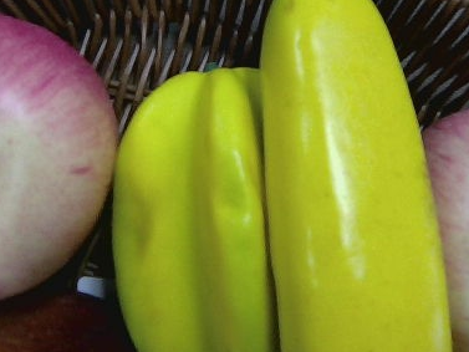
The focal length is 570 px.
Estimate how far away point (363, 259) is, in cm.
10.9
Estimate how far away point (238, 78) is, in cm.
14.2
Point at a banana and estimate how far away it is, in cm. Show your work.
Pixel: (351, 214)
Edge pixels: (266, 187), (426, 173)
Apparent size = sqrt((426 - 266)^2 + (187 - 173)^2) = 161 px
Physical size: about 3.4 cm
Distance = focal length * physical size / apparent size = 570 * 3.4 / 161 = 12.0 cm
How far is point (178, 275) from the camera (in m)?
0.139
